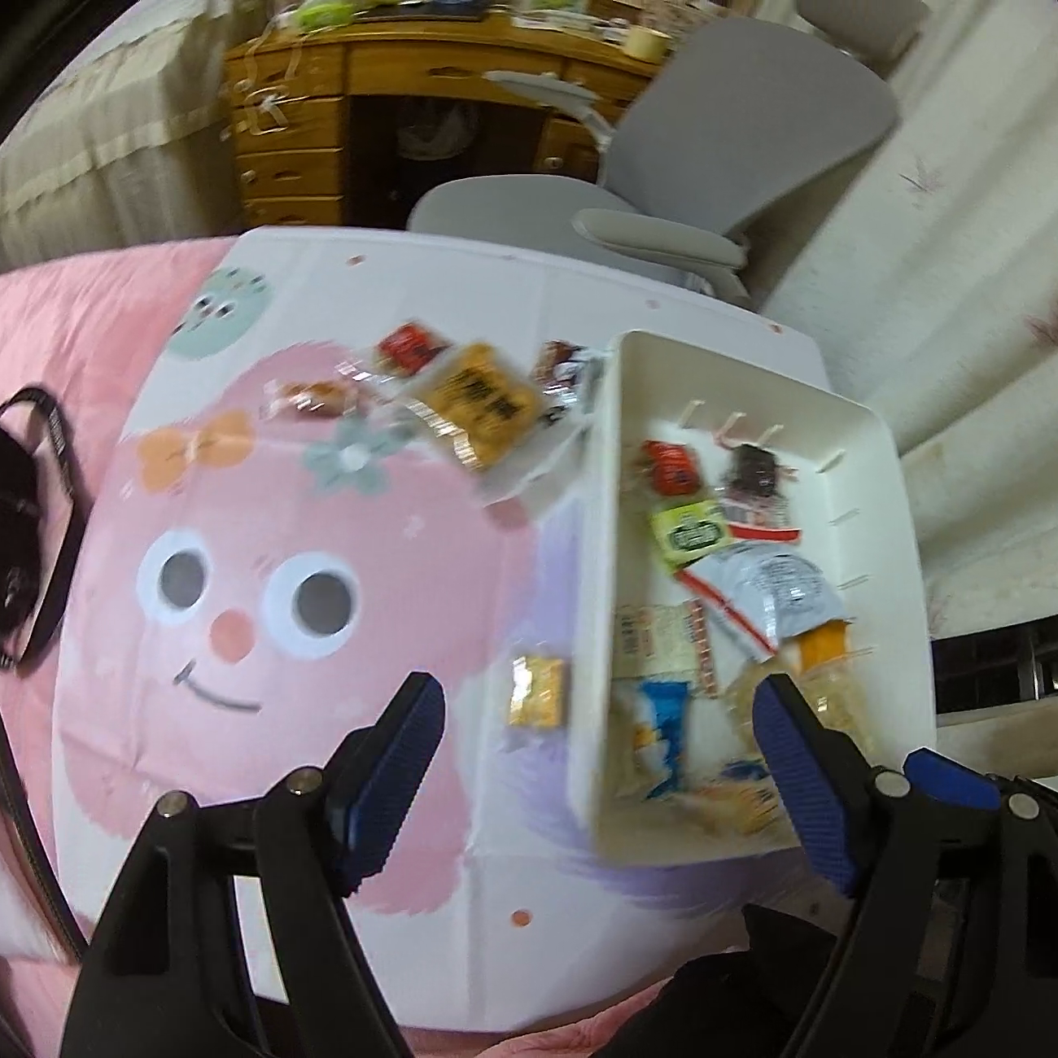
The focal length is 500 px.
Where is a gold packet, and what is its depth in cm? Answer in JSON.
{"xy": [538, 692], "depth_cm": 28.9}
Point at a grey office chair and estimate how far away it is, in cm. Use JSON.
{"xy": [677, 194], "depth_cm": 66.0}
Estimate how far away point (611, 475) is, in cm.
26.8
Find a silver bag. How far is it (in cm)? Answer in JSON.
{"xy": [774, 593], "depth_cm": 31.1}
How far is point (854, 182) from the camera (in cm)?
41.6
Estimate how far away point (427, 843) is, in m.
0.254
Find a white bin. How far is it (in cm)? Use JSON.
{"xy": [880, 455], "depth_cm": 36.7}
